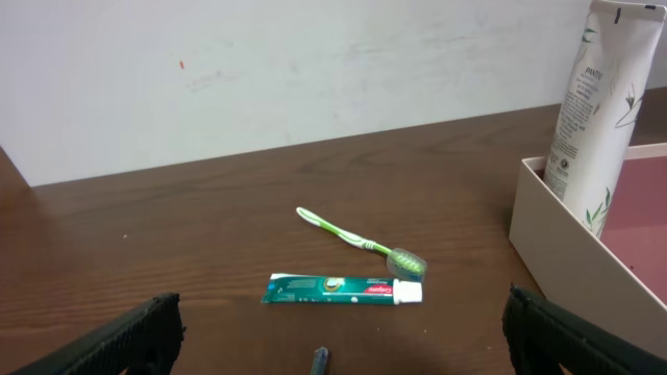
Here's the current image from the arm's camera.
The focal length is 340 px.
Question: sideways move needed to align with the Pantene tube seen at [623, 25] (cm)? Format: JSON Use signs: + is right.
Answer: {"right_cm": 17.1}

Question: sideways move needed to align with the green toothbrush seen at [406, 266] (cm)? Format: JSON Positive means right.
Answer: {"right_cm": 6.4}

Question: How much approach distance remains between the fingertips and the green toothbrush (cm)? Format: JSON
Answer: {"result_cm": 17.3}

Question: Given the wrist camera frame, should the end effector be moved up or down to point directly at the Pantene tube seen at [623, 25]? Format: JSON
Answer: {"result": "up"}

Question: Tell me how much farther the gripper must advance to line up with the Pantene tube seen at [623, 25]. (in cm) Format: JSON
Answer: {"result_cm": 15.1}

